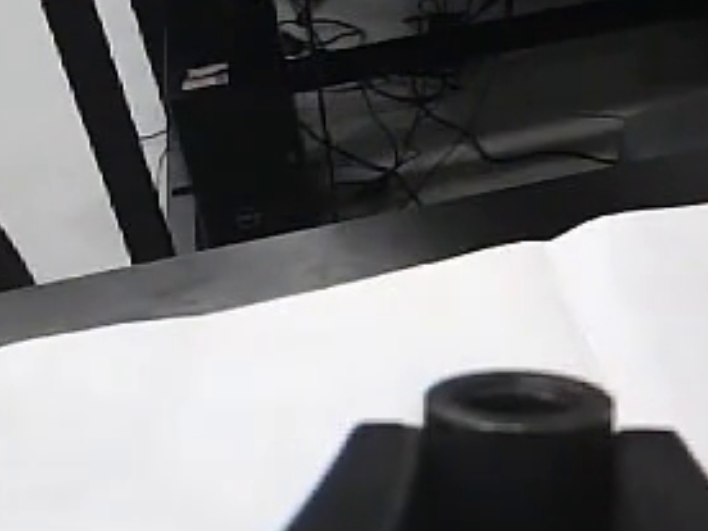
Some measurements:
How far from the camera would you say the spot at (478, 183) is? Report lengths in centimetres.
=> 211.3
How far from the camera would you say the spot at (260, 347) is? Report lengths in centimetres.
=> 71.4
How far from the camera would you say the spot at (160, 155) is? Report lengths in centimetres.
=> 204.0
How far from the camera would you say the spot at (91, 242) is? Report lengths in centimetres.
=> 221.0
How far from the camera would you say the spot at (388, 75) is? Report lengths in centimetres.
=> 241.8
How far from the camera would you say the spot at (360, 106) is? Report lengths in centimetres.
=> 238.9
